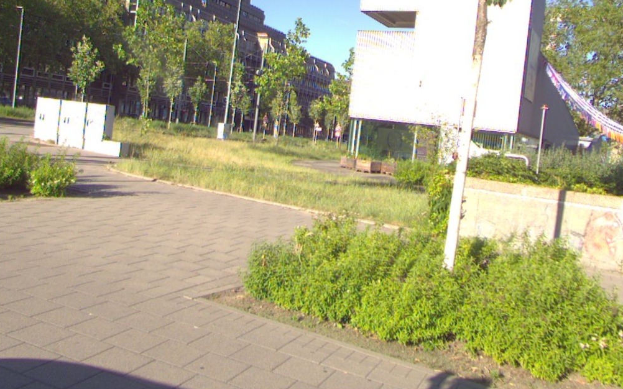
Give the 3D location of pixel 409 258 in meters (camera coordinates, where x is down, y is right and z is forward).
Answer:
(0.59, 0.95, 6.08)

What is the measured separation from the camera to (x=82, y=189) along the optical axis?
973 centimetres

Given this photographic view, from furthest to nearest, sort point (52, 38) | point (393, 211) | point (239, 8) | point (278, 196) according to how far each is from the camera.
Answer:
point (52, 38), point (239, 8), point (278, 196), point (393, 211)

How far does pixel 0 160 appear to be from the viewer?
8387 millimetres

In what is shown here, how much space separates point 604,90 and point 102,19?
60521 mm

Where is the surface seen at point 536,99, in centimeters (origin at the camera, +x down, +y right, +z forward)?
(-537, 1304, 3575)

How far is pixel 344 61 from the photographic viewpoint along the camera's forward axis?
4778 cm

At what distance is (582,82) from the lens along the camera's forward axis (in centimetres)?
6787

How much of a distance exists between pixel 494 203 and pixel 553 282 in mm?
4186

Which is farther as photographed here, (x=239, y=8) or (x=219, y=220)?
(x=239, y=8)

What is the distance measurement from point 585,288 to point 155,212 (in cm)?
551

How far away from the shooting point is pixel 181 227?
24.7ft

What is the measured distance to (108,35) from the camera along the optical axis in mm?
76582

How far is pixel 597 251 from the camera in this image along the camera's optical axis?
27.1 ft

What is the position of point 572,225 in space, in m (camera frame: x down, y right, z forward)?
(0.38, 3.49, 8.41)

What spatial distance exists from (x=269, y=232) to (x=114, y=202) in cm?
248

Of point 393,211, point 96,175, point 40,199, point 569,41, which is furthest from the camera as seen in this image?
point 569,41

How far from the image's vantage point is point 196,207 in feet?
30.0

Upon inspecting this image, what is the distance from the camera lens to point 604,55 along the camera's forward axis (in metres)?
66.1

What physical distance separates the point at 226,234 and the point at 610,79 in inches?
2794

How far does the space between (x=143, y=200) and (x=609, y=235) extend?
21.4 feet

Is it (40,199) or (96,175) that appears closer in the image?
(40,199)

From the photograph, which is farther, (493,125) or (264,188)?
(493,125)
